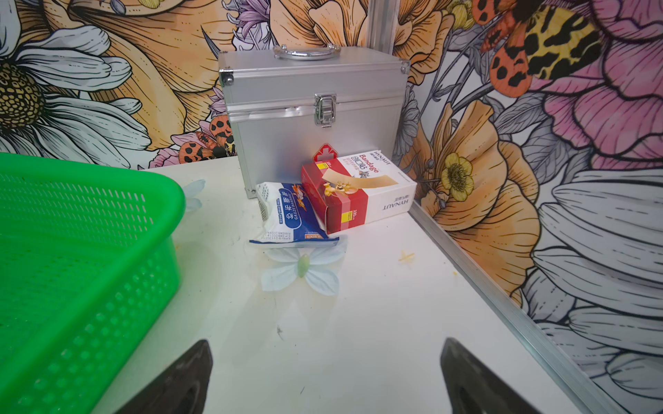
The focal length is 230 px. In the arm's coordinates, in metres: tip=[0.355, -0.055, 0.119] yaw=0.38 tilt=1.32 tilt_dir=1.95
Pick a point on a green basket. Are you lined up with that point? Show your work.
Green basket: pixel (79, 237)
Spot straight below the gripper: below the picture
Gap right in the picture: about -0.293 m
Gap up in the picture: about 0.150 m
Picture right, in the arm's axes = (cos(yaw), sin(yaw)) = (cos(0.38), sin(0.38)) = (0.929, 0.371)
Picture up, in the arm's axes = (-sin(yaw), cos(yaw)) = (-0.371, 0.929)
Move = gap right * picture right + gap up * picture up = -0.293 * (0.929, 0.371) + 0.150 * (-0.371, 0.929) = (-0.328, 0.031) m
Target = tip + move = (0.355, -0.055) + (-0.328, 0.031) = (0.027, -0.024) m
Length of the move = sqrt((-0.328)^2 + 0.031^2) = 0.329 m
Lined up (within 0.02 m)? 0.329 >= 0.02, so no
